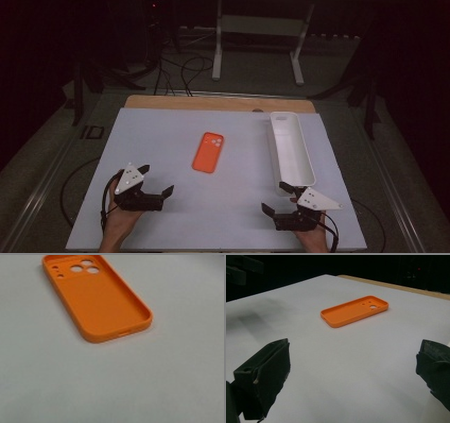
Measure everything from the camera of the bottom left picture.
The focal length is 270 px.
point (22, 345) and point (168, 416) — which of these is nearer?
point (168, 416)

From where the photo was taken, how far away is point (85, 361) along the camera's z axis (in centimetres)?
23.0

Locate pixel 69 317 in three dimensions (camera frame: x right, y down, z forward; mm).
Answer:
(-43, -22, 268)

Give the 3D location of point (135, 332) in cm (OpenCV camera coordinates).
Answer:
(2.2, -0.7, 26.2)

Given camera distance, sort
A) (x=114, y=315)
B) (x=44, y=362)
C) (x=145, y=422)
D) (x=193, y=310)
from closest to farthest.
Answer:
(x=145, y=422)
(x=44, y=362)
(x=114, y=315)
(x=193, y=310)

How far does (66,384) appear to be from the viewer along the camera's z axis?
0.211 metres

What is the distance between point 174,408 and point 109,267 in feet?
0.626

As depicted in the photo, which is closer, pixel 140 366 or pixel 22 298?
pixel 140 366

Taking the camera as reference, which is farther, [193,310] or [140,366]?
[193,310]

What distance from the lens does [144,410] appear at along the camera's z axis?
203 millimetres

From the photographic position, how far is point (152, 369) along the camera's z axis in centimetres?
23.2

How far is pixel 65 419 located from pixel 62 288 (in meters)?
0.162

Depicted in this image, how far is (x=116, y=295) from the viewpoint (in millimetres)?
300

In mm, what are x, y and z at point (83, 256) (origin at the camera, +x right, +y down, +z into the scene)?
(-39, -109, 349)

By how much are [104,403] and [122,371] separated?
36 mm

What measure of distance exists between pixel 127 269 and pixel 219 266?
128mm

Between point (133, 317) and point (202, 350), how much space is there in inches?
2.88

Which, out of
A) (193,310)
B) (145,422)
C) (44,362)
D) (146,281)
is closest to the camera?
(145,422)

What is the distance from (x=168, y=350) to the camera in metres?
0.251

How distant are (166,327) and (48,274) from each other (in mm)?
149

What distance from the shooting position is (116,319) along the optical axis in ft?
0.891

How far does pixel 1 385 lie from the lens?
0.202 metres

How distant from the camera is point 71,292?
296 millimetres
